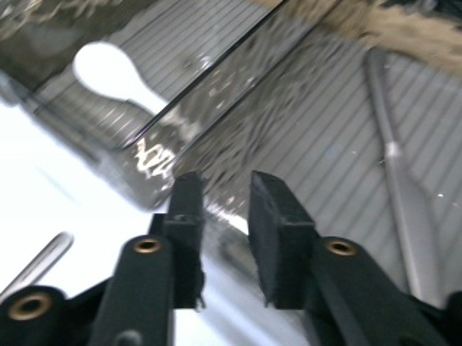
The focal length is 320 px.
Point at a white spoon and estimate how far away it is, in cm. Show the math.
Location: (106, 74)
Edges: (104, 95), (133, 67)
Size in pixels = sqrt((133 - 104)^2 + (95 - 67)^2) = 40 px
Real size: about 3.5 cm
Distance = focal length * real size / size in pixels = 320 * 3.5 / 40 = 28.0 cm
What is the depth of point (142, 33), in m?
0.31
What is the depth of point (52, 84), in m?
0.29
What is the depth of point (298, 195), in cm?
21.1
